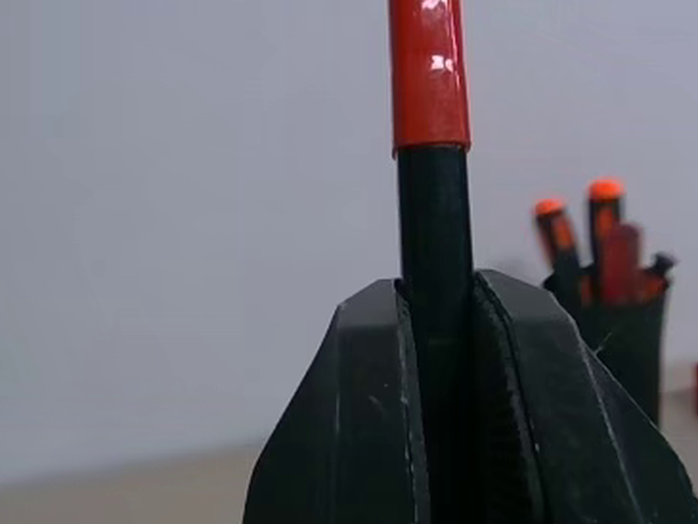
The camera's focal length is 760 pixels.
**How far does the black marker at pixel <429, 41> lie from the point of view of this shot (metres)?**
0.099 meters.

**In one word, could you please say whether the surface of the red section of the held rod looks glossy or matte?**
Glossy

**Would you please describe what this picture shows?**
A dark gripper holds an upright black and red rod, with a blurry black container of orange-tipped and red items behind it against a pale wall.

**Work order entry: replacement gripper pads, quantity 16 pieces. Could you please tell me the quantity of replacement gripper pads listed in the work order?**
The work order lists 16 pieces.

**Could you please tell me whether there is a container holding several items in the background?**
Yes, there is.

